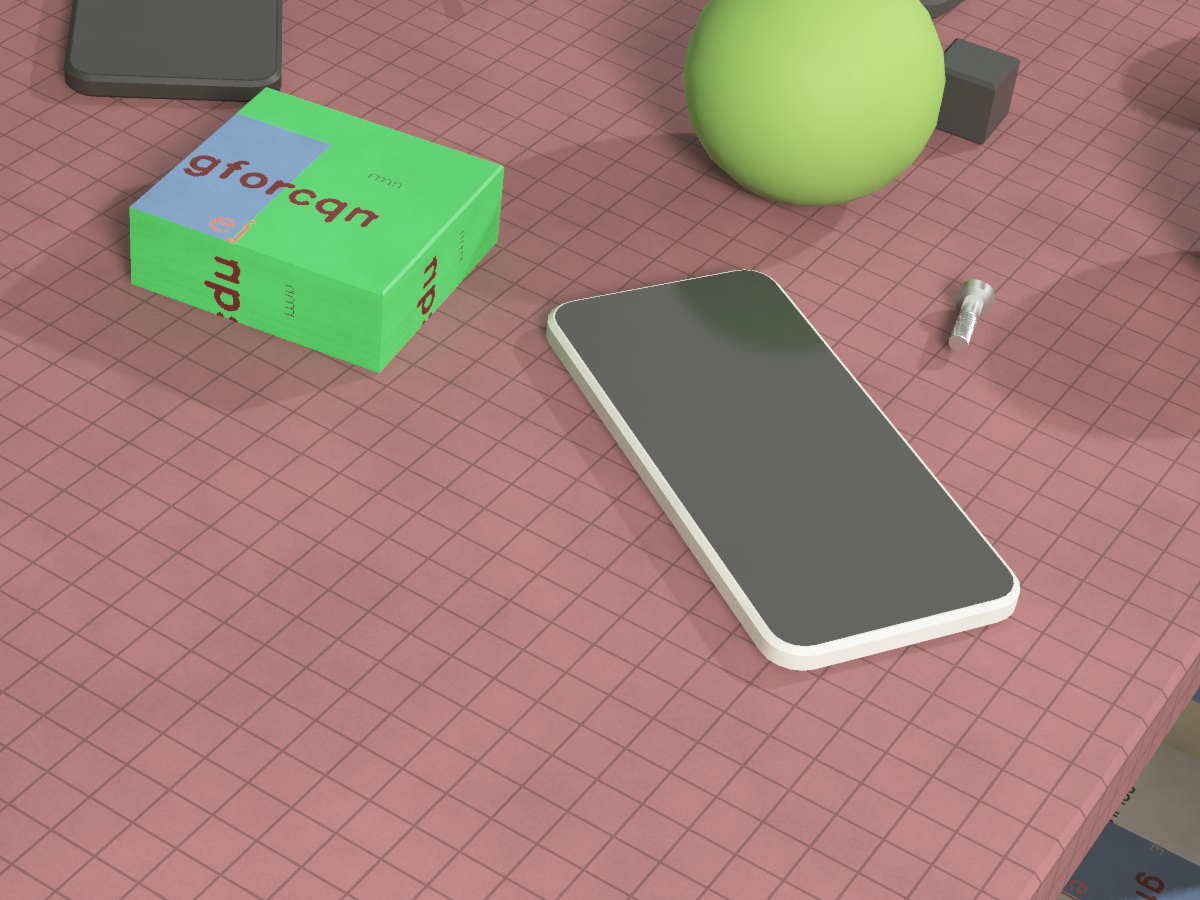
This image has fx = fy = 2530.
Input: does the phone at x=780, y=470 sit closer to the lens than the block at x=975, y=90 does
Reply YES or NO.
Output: YES
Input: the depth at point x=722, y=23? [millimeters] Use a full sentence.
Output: The camera's distance to point x=722, y=23 comes out to 762mm.
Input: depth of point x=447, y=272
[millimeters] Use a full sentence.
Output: The depth of point x=447, y=272 is 733mm.
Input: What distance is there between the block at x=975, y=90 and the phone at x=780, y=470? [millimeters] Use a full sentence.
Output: The estimated distance from the phone at x=780, y=470 to the block at x=975, y=90 is 203mm.
